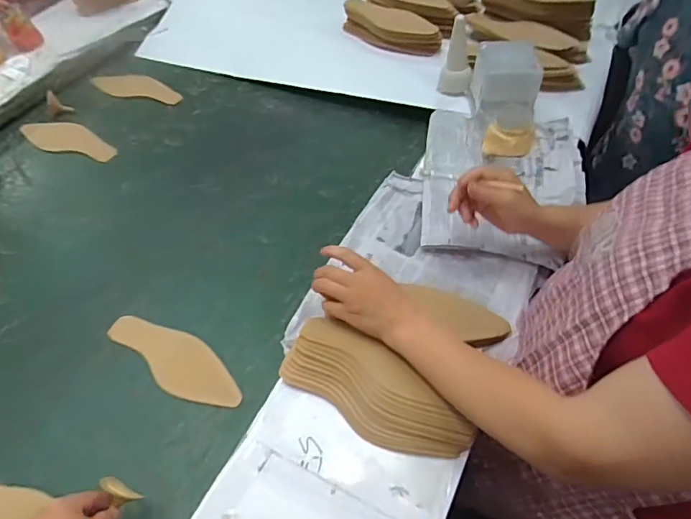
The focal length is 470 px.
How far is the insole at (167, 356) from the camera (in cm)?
68.3
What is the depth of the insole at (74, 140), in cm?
97.4
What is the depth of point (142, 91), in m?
1.077
